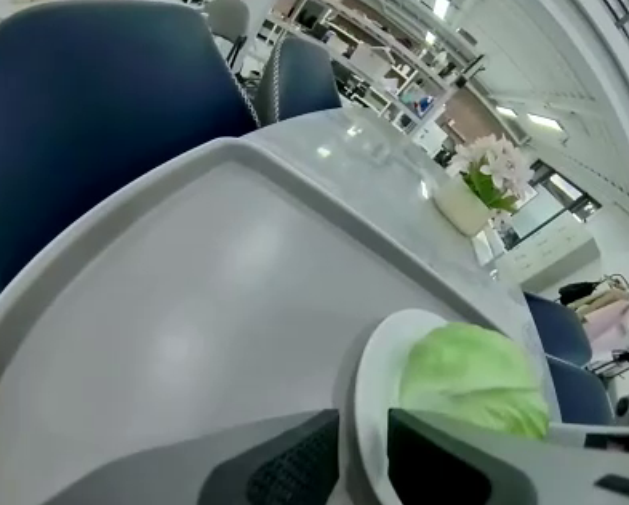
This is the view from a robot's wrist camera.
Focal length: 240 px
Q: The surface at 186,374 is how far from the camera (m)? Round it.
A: 0.10 meters.
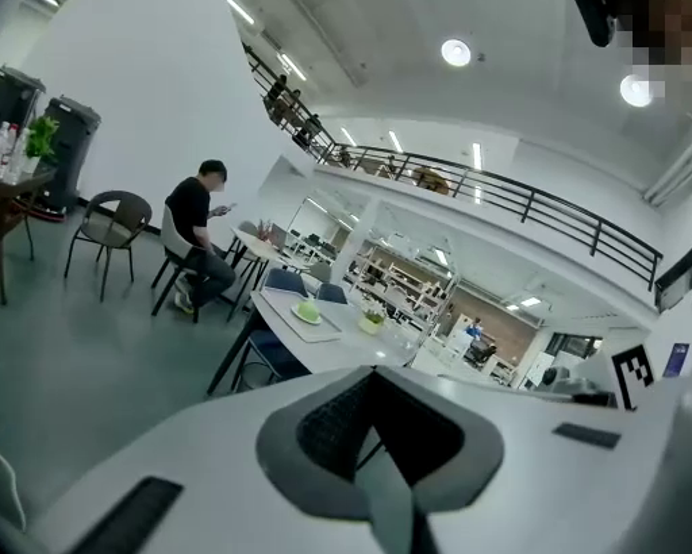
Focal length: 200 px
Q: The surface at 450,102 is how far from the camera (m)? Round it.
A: 3.07 meters.
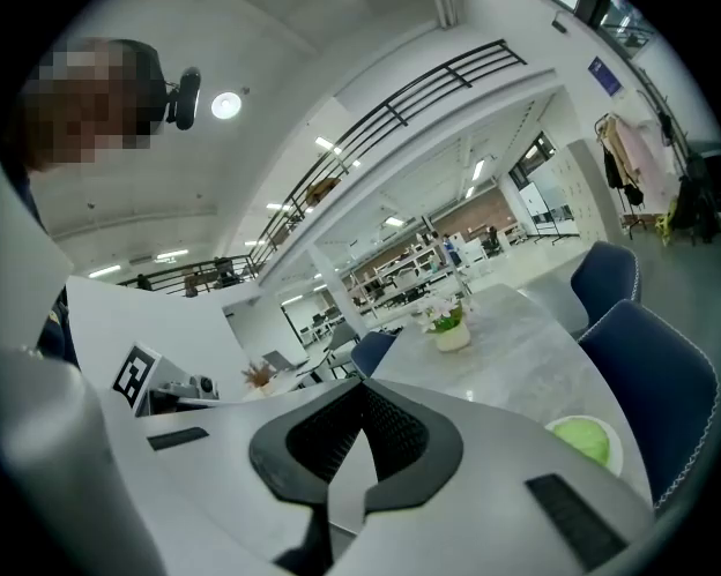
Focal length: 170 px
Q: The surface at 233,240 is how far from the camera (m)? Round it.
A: 5.00 meters.
